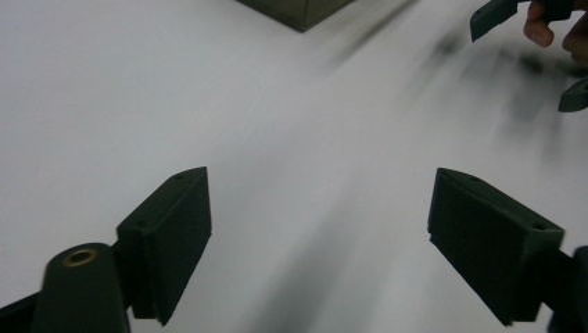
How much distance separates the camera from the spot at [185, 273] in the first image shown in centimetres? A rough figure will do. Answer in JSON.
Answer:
{"result_cm": 8}
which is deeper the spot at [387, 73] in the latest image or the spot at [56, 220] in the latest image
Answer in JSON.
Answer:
{"result": "spot at [387, 73] in the latest image"}
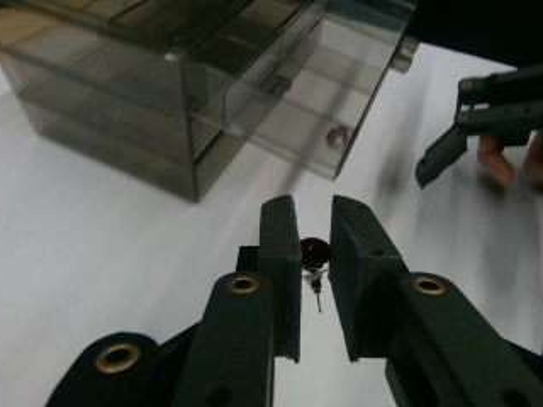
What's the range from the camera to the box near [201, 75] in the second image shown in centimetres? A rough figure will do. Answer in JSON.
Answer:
{"result_cm": 17}
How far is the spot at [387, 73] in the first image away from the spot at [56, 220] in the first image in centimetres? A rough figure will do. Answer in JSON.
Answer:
{"result_cm": 25}
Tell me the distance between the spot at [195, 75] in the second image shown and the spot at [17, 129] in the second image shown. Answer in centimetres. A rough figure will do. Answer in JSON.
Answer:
{"result_cm": 17}
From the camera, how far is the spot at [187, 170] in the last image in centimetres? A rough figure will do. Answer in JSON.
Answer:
{"result_cm": 22}
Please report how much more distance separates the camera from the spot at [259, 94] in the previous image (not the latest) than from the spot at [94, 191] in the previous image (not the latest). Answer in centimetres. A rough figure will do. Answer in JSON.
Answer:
{"result_cm": 6}
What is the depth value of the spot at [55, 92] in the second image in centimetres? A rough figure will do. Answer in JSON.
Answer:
{"result_cm": 22}
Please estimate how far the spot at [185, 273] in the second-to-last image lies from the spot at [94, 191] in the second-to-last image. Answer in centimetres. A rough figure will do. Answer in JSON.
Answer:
{"result_cm": 12}
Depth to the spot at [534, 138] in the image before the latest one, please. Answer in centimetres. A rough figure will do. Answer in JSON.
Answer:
{"result_cm": 23}
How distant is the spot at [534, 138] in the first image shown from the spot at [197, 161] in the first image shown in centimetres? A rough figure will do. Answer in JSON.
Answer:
{"result_cm": 25}
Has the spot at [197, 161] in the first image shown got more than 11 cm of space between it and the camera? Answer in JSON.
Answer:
{"result": true}
